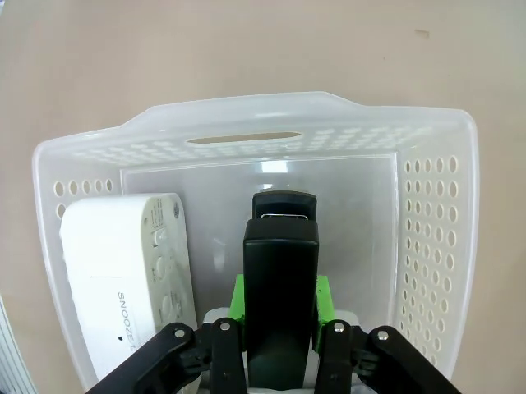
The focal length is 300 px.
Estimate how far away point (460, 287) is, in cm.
11.9
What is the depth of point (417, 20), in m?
0.179
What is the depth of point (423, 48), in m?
0.181
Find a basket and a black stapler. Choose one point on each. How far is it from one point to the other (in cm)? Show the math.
Basket: at (247, 115), depth ~ 12.0 cm
Black stapler: at (279, 247), depth ~ 10.5 cm
Difference in the image plane ~ 5.3 cm
Depth difference = 12.0 - 10.5 = 1.5 cm
Distance = sqrt(difference in the image plane**2 + depth difference**2) = sqrt(5.3**2 + 1.5**2) = 5.5 cm
